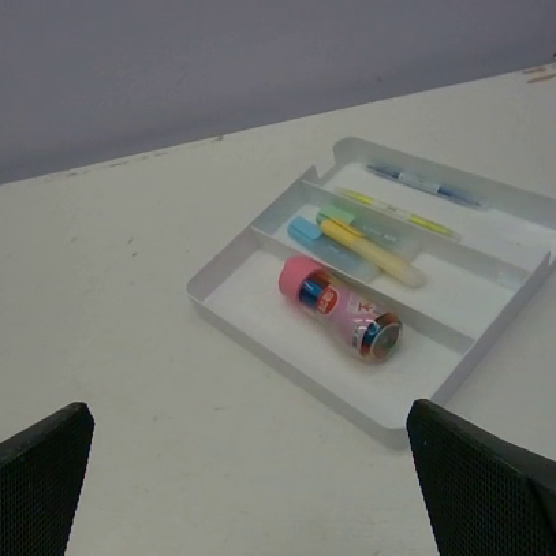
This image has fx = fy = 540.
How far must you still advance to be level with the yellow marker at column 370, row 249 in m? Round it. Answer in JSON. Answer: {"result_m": 0.31}
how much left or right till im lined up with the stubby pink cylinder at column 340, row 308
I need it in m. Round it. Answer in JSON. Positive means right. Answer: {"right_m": 0.07}
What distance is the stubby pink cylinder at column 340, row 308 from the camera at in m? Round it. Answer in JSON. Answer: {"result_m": 0.45}
